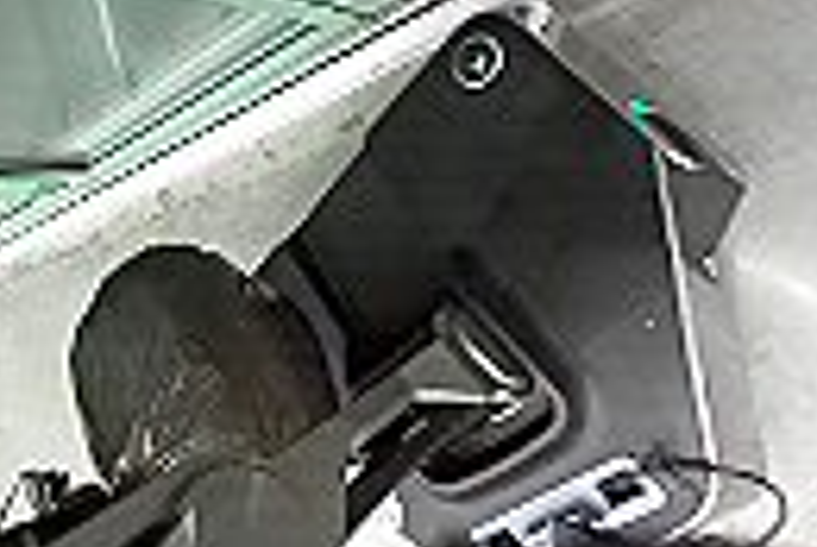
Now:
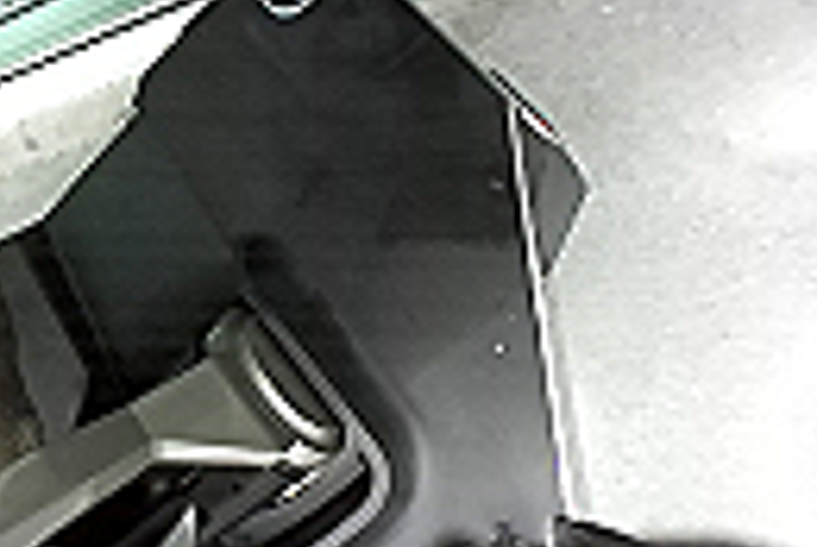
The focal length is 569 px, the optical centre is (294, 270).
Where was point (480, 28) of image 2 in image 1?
[662, 21]
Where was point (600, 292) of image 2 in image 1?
[798, 255]
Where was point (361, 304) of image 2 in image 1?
[553, 303]
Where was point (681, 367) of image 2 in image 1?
out of view
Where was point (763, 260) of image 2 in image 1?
out of view
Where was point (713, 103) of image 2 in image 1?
out of view
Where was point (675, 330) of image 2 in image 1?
out of view
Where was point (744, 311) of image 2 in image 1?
out of view
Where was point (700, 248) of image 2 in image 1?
out of view
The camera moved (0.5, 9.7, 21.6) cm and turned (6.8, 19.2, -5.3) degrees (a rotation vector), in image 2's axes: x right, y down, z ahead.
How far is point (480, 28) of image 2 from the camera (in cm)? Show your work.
In image 1: (662, 21)
Lens distortion: small
Corrected for the turn = (662, 21) rotated by (-6.8, -19.2, 5.3) degrees = (439, 147)
Parallax in y = 147 − 28 = 119 px
Pixels from centre = 147 − 270 = -123 px
Depth = (focal length × move down − pixels from centre × move ahead) ÷ parallax = (569 × 9.7 − (-123) × 21.6) ÷ 119 = (5519.3 − (-2656.8)) ÷ 119 = 8176.1 ÷ 119 = 68.7 cm
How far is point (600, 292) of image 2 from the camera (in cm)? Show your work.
In image 1: (798, 255)
Lens distortion: small
Corrected for the turn = (798, 255) rotated by (-6.8, -19.2, 5.3) degrees = (527, 350)
Parallax in x = 527 − 600 = -73 px
Pixels from centre = 527 − 294 = 233 px
Depth = (focal length × move right − pixels from centre × move ahead) ÷ parallax = (569 × 0.5 − 233 × 21.6) ÷ (-73) = (284.5 − 5032.8) ÷ (-73) = -4748.3 ÷ (-73) = 65.0 cm
